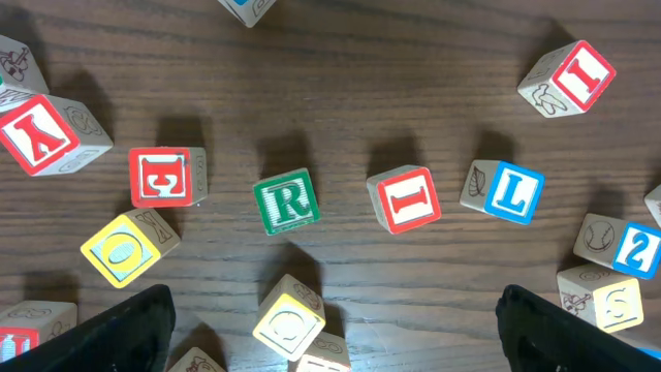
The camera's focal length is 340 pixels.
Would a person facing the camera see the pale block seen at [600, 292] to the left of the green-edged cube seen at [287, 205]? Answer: yes
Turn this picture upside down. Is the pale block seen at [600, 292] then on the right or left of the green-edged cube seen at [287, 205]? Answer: left
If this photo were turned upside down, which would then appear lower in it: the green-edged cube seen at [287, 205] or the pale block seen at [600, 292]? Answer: the green-edged cube
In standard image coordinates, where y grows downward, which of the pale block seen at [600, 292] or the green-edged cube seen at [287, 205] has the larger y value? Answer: the pale block
